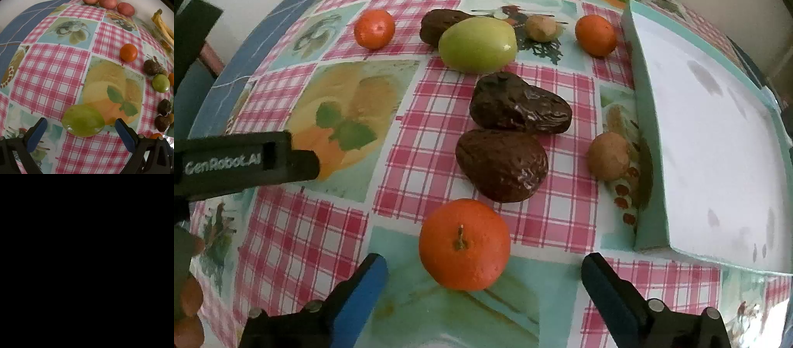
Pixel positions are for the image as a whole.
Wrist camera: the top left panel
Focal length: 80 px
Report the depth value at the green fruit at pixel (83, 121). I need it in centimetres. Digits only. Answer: 8
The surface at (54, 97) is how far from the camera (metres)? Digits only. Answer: 0.11
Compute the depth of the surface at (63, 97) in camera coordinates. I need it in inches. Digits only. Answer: 4
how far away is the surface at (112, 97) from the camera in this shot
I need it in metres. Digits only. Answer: 0.12
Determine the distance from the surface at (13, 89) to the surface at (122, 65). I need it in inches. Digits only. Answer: 8
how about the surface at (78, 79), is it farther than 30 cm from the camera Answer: No.
